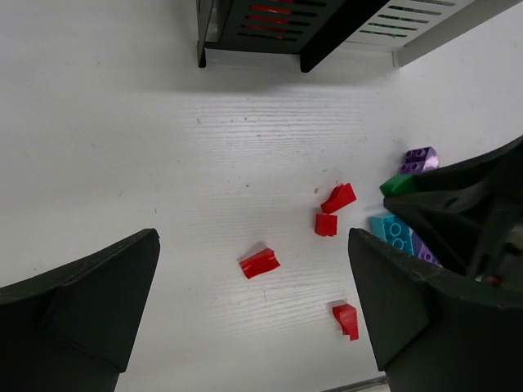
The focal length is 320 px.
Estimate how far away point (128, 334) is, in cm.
11.9
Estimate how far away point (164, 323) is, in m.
0.28
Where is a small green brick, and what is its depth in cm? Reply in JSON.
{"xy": [400, 185], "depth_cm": 23.2}
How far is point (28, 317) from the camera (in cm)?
6.9
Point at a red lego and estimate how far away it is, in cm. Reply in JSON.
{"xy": [264, 261], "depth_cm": 29.6}
